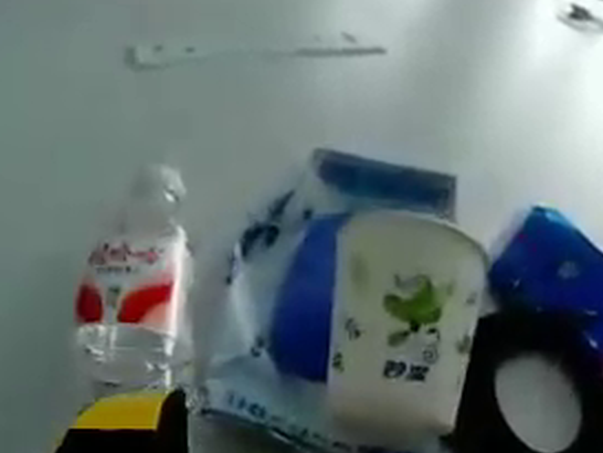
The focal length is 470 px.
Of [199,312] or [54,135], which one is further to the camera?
[54,135]

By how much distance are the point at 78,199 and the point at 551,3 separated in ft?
4.107

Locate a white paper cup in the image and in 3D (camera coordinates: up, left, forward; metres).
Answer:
(396, 354), at (-0.048, -0.034, 0.167)

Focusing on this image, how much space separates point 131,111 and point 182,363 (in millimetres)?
249

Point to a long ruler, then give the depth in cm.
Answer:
[257, 51], 47.1 cm

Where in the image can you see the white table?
(3, 116)

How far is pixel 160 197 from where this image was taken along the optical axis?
0.241 m

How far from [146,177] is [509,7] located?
2.960ft

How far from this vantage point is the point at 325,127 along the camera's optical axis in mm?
384

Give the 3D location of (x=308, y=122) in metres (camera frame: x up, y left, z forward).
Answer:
(0.085, -0.004, 0.384)

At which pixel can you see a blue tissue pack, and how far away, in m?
(582,288), 0.262 m

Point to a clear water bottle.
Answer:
(129, 292)

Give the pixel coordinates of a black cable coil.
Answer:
(533, 403)

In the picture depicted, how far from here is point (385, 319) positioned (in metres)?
0.174

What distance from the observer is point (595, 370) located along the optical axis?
0.738 feet

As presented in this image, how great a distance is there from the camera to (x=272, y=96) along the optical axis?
16.05 inches

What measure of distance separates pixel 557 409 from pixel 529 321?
2.20 inches

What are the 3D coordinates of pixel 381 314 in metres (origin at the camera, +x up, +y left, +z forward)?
(-0.034, -0.030, 0.175)

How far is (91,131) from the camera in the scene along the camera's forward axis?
1.100ft

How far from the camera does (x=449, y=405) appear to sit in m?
0.164

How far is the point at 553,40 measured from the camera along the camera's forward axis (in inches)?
28.89

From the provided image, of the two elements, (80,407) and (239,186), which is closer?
(80,407)

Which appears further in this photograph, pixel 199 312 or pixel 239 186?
pixel 239 186
